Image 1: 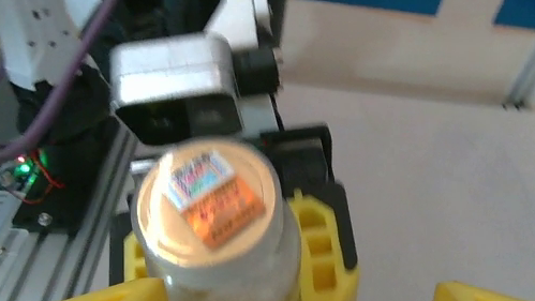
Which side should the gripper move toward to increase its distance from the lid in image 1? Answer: right
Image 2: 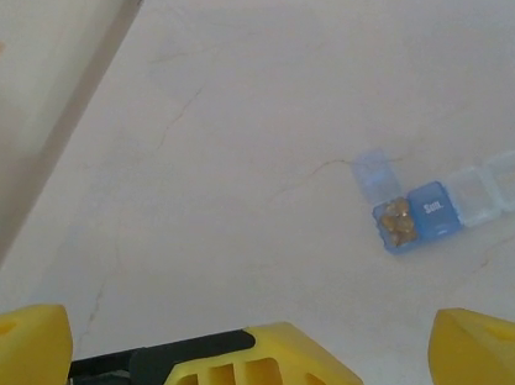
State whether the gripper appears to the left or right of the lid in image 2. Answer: left
